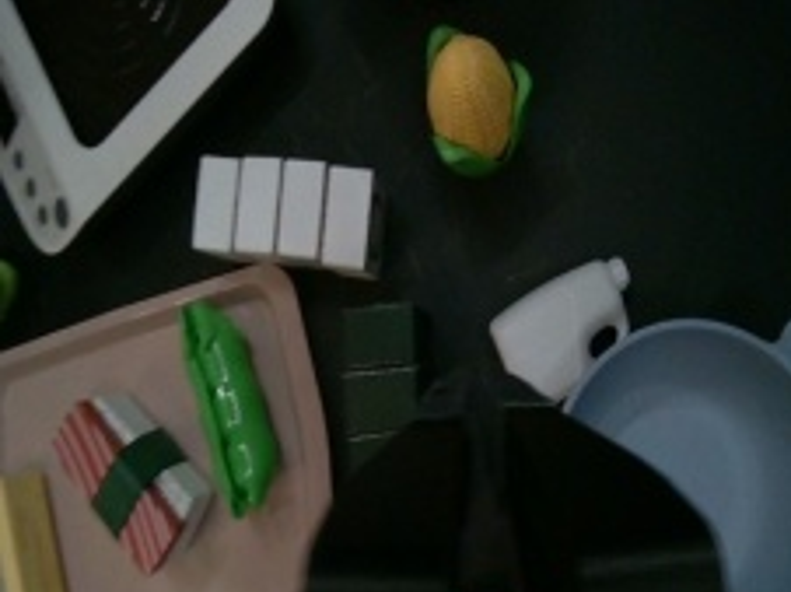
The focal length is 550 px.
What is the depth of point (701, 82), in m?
0.279
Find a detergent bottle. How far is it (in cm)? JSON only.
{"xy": [554, 324], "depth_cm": 26.0}
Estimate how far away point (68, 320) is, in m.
0.325
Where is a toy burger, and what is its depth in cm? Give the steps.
Pixel: (474, 92)
Edge pixels: (428, 101), (526, 101)
Apparent size = 526 - 428 = 98 px
True size: about 4.3 cm
Distance from the camera = focal length * true size / apparent size = 550 * 4.3 / 98 = 24.1 cm
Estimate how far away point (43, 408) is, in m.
0.324
